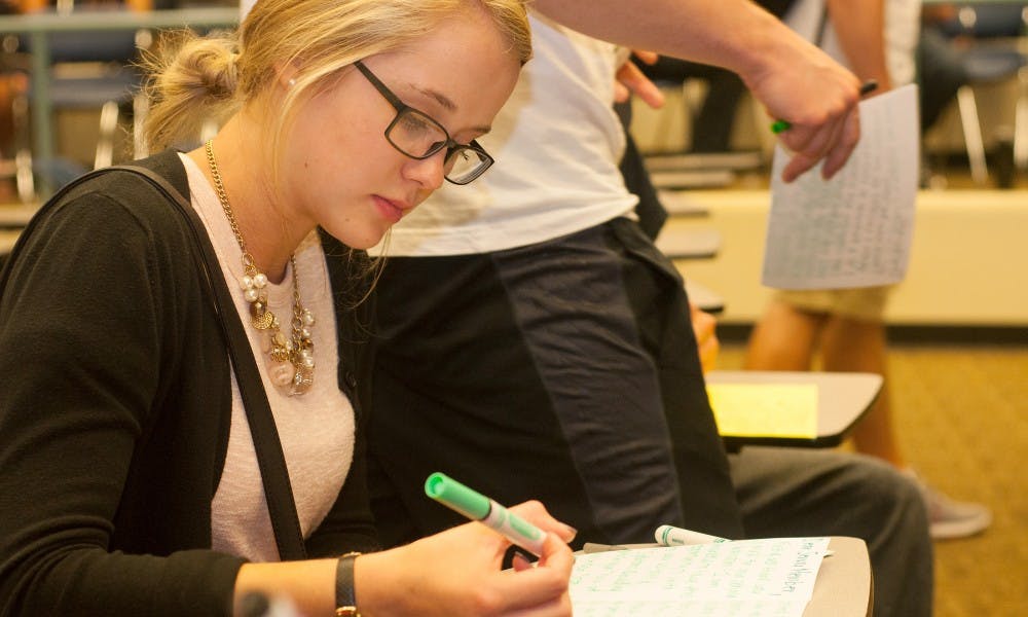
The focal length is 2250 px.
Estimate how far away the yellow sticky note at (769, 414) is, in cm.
312.9
